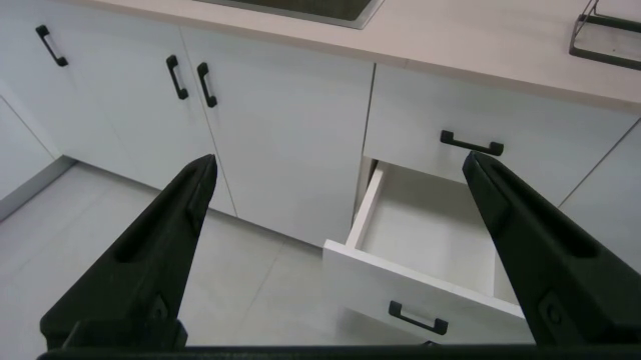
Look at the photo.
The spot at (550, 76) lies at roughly 0.463 m from the camera.
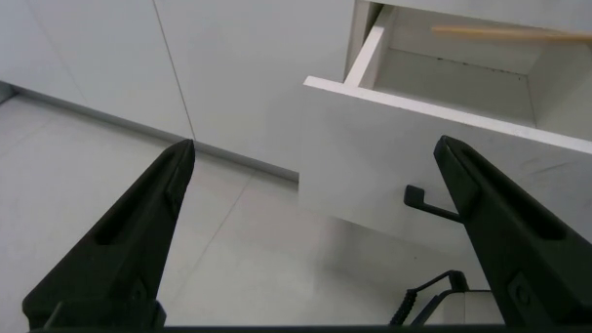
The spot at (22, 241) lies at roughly 0.764 m from the camera.
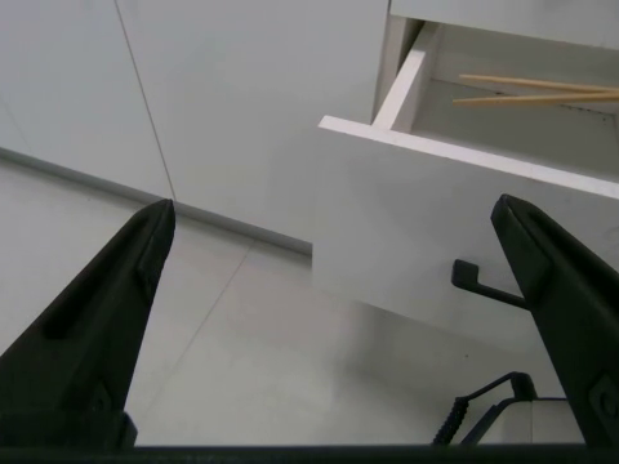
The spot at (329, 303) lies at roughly 0.817 m from the camera.
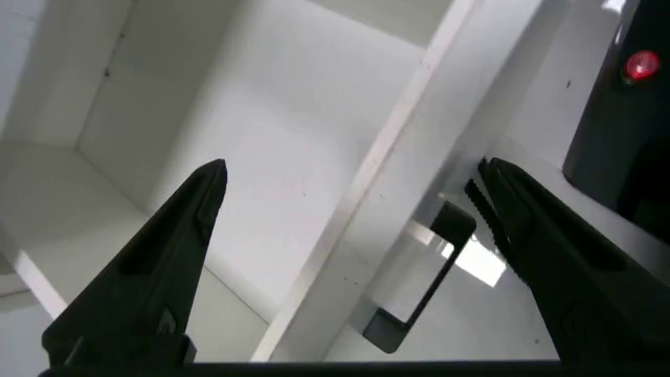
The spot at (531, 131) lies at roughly 0.360 m from the camera.
